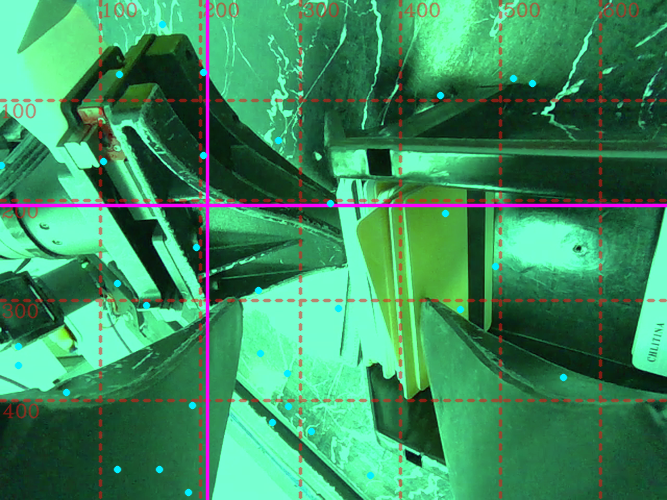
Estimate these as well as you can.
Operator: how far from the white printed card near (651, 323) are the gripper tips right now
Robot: about 0.119 metres
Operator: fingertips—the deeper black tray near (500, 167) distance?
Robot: about 0.085 metres
